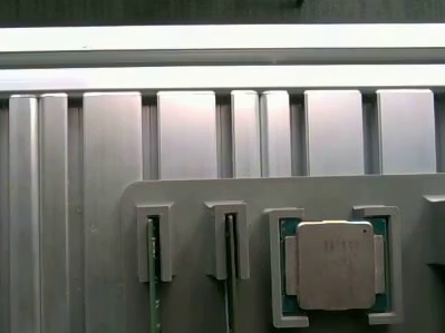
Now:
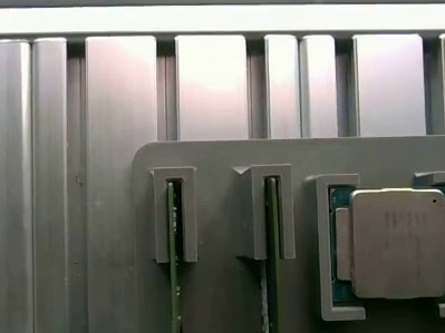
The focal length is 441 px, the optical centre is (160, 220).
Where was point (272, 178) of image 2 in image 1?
[230, 215]
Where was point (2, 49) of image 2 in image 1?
[14, 103]
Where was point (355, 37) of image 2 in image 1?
[306, 92]
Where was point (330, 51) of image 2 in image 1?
[285, 104]
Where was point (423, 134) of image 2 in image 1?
[360, 173]
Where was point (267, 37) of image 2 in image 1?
[233, 92]
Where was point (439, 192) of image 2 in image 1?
[369, 223]
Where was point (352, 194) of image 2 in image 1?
[298, 225]
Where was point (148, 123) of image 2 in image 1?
[135, 162]
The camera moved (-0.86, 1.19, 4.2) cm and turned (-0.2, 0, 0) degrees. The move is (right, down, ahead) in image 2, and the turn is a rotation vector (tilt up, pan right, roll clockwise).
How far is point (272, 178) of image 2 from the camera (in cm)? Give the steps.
Same point in image 1: (230, 215)
Lens distortion: small
Without the rotation = (230, 215) rotated by (0.2, 0, 0) degrees = (230, 213)
Parallax in x = 230 - 272 = -42 px
Pixels from centre = 230 - 160 = 70 px
Depth = (focal length * move right - pixels from centre * move ahead) / parallax = (441 * (-0.86) - 70 * 4.2) / (-42) = (-379.26 - 294) / (-42) = -673.26 / (-42) = 16.0 cm
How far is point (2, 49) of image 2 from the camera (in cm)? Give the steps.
Same point in image 1: (14, 103)
Lens distortion: small
Without the rotation = (14, 103) rotated by (0.2, 0, 0) degrees = (14, 101)
Parallax in y = 101 - 49 = 52 px
Pixels from centre = 101 - 220 = -119 px
Depth = (focal length * move down - pixels from centre * move ahead) / parallax = (441 * 1.19 - (-119) * 4.2) / 52 = (524.79 - (-499.8)) / 52 = 1024.59 / 52 = 19.7 cm
